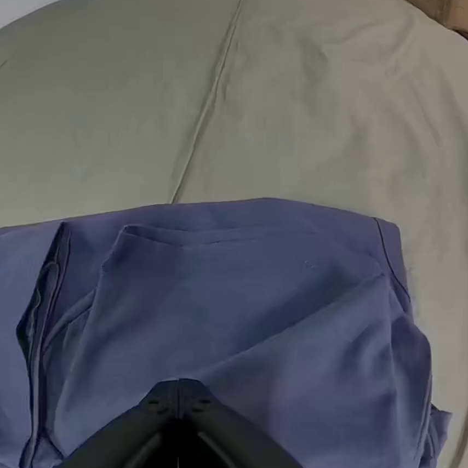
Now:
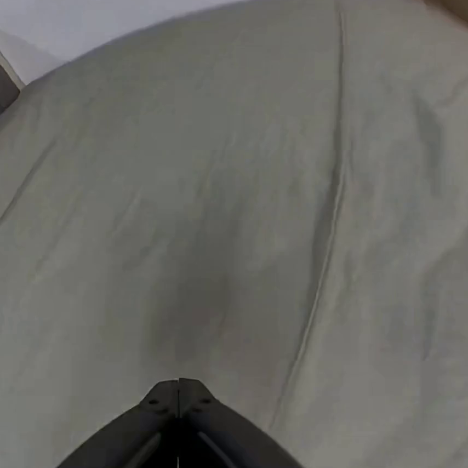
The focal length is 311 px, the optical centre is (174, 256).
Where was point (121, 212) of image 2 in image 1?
[4, 162]
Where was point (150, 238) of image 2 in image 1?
[25, 180]
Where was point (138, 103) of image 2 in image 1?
[37, 65]
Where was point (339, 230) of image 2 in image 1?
[202, 151]
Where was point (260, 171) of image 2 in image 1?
[132, 109]
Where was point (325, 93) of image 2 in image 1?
[211, 39]
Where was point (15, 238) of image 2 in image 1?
out of view
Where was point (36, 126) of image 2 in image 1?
out of view
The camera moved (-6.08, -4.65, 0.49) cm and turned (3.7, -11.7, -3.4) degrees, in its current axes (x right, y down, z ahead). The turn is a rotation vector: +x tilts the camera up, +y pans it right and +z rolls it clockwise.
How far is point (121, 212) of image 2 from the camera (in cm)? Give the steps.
Same point in image 1: (4, 162)
Lens distortion: too large to triangulate
Depth ~ 35.2 cm
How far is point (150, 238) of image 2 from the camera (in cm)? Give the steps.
Same point in image 1: (25, 180)
Lens distortion: too large to triangulate
Depth ~ 31.3 cm
